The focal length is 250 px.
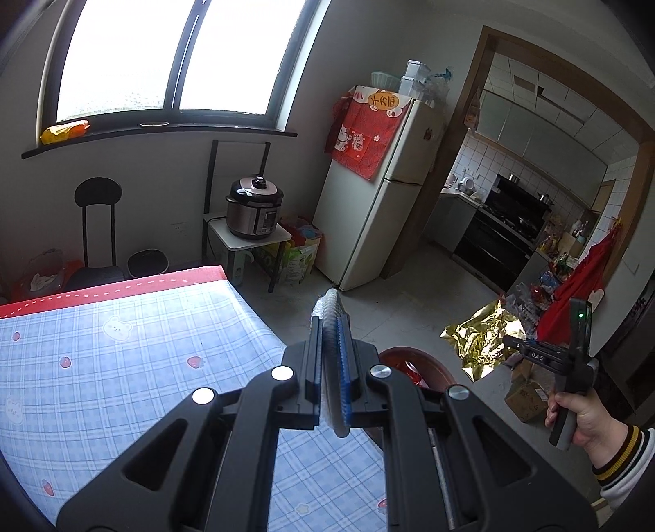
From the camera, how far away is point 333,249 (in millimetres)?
1751

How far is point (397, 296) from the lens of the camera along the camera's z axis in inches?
78.76

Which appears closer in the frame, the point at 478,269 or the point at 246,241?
the point at 246,241

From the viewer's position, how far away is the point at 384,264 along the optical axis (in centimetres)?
208.2

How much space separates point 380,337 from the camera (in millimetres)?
1553

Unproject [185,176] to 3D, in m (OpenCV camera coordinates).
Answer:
(-0.742, -0.449, 1.102)

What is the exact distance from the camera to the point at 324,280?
1860 millimetres

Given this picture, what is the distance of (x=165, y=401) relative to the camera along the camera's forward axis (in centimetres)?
27.9

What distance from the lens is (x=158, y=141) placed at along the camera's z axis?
878 mm

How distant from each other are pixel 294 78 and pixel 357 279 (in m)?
1.442

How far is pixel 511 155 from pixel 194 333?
372.3 centimetres

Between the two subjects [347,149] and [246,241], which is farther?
[347,149]

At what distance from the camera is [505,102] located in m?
2.130

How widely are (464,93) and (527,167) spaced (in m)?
2.065

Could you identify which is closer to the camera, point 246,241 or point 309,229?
point 246,241

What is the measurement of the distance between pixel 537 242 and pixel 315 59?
3.126 metres

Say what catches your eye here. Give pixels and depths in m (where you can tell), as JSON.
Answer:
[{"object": "red bin", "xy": [412, 365], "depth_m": 0.569}, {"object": "rice cooker", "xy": [255, 213], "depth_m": 1.127}, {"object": "gold bag", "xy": [483, 339], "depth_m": 0.345}, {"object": "blue plaid cloth", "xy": [122, 368]}]

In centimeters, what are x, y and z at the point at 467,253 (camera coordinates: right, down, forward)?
(177.7, -11.8, 288.5)
